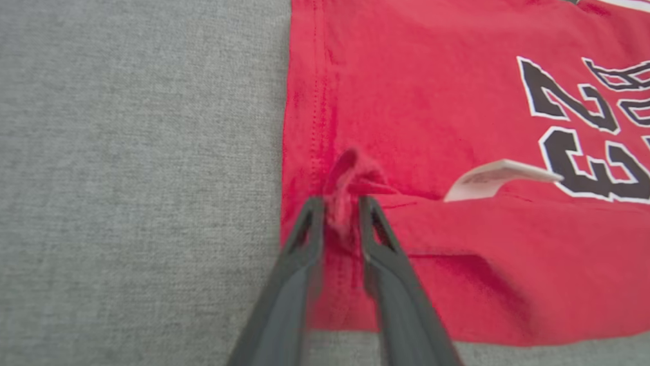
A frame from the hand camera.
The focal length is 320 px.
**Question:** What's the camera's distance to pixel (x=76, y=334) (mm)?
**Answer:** 95 millimetres.

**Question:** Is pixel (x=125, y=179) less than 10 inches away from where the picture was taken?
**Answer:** Yes.

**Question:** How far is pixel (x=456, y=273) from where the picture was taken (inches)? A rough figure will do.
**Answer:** 5 inches.

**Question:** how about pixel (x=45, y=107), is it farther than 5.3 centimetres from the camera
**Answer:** Yes.

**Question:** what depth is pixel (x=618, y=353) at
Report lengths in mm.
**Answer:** 133 millimetres.

